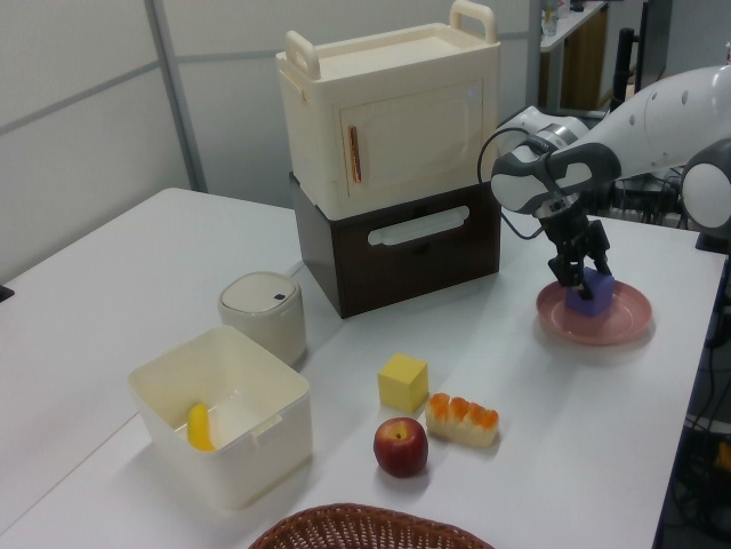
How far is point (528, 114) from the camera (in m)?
1.133
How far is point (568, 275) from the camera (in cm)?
120.7
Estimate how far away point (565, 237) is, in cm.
120.2
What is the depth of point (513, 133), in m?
1.142
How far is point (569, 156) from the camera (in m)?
0.935
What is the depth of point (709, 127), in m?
0.768
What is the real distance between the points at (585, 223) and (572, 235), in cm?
3.1
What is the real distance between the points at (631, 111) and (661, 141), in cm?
6.3
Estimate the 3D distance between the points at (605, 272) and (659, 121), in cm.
50.2
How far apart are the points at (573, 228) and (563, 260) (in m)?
0.057
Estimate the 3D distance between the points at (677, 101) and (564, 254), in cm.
45.1
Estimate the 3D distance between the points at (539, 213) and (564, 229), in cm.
5.1
